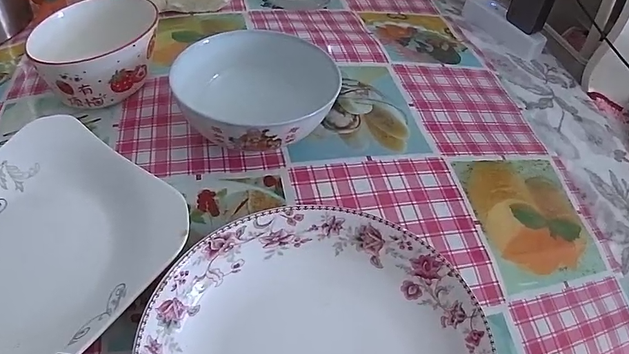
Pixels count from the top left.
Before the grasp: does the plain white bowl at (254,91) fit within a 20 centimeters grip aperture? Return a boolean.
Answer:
True
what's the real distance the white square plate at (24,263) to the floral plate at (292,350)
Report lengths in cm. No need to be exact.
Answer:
~17 centimeters.
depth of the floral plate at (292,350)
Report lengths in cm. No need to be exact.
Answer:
~22 centimeters.
